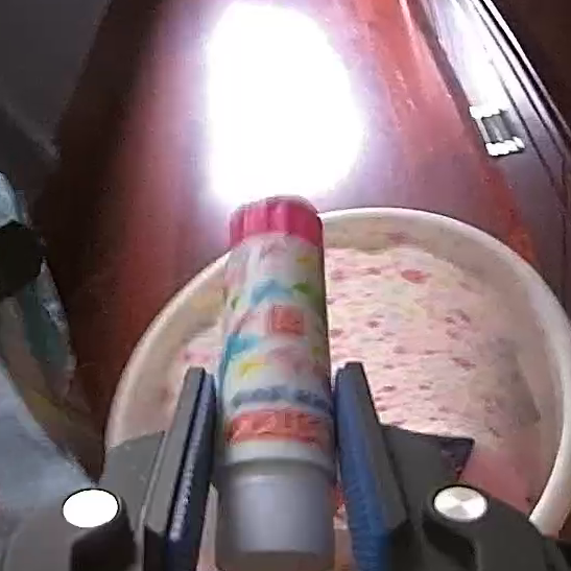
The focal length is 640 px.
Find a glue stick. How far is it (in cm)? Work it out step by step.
Location: (277, 364)
Edges: (218, 388), (331, 390)
Apparent size = sqrt((331 - 218)^2 + (390 - 388)^2) = 113 px
Real size ≈ 2.0 cm
Distance from the camera = focal length * real size / apparent size = 640 * 2.0 / 113 = 11.3 cm
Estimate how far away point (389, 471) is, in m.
0.085
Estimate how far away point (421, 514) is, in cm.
7.8
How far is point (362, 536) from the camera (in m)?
0.077
